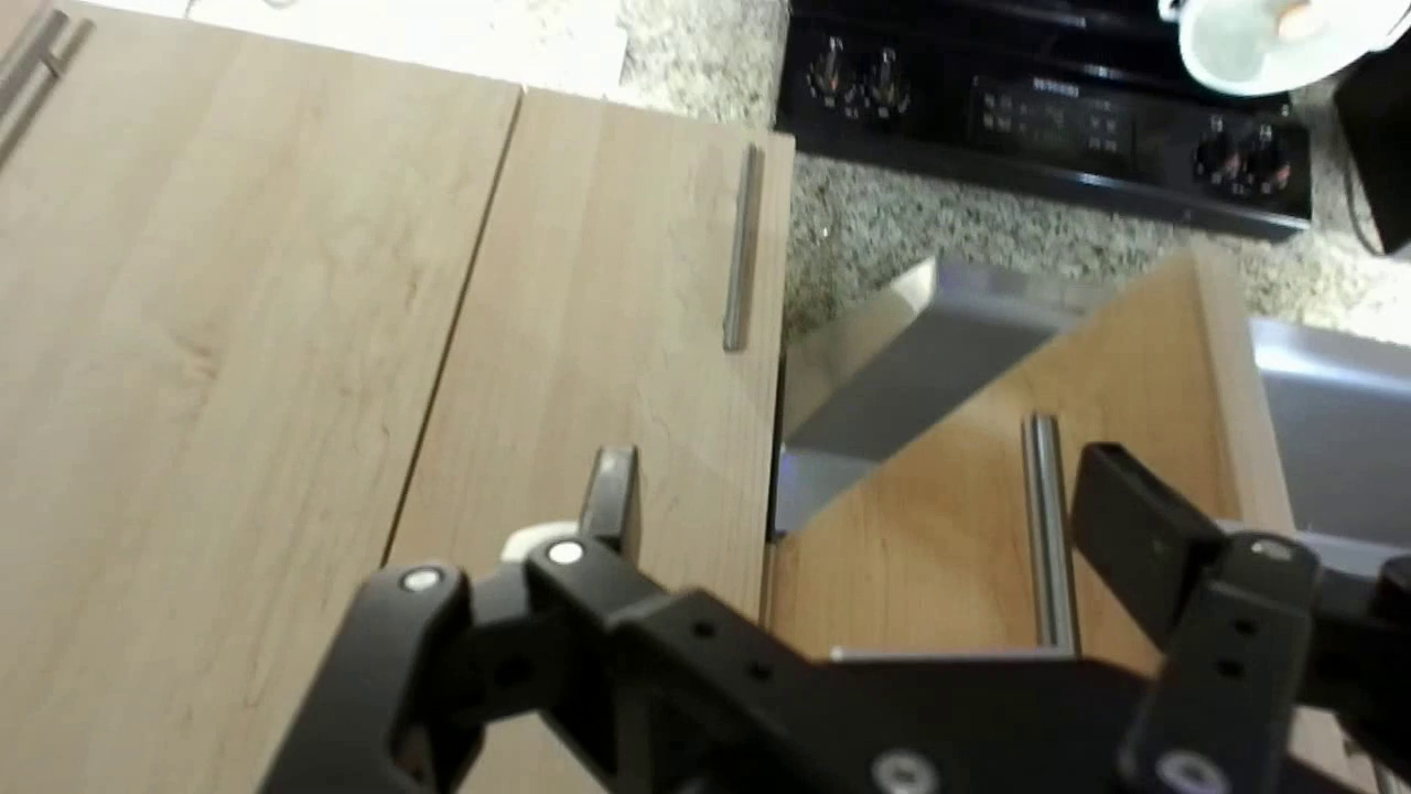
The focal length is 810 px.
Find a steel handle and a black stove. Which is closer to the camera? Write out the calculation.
Steel handle: at (752, 150), depth ≈ 74.3 cm
Black stove: at (1016, 95), depth ≈ 112.7 cm
Comparison: 74.3 < 112.7
Answer: steel handle
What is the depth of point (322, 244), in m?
0.631
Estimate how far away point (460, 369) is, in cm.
60.0
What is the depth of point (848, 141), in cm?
109.2
